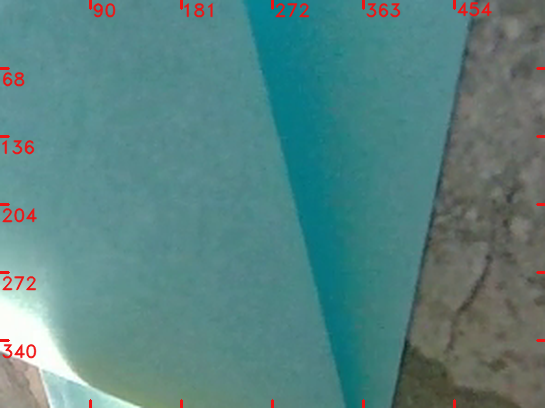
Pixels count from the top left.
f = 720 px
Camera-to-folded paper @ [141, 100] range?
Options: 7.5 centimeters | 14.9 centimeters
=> 7.5 centimeters
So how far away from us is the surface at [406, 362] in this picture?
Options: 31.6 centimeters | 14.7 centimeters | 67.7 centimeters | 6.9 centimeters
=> 6.9 centimeters
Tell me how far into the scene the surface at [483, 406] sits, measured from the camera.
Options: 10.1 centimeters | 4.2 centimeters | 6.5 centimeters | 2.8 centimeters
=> 6.5 centimeters
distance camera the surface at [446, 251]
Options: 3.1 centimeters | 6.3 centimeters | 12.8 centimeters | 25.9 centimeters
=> 6.3 centimeters
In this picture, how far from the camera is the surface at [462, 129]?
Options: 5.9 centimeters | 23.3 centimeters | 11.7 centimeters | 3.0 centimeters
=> 5.9 centimeters
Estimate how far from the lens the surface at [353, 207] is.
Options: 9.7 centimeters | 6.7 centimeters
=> 6.7 centimeters
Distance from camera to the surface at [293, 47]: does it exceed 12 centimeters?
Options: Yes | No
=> No
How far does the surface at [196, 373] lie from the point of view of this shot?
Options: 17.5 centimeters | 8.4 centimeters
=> 8.4 centimeters
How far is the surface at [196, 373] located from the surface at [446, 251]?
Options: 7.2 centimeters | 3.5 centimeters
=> 3.5 centimeters
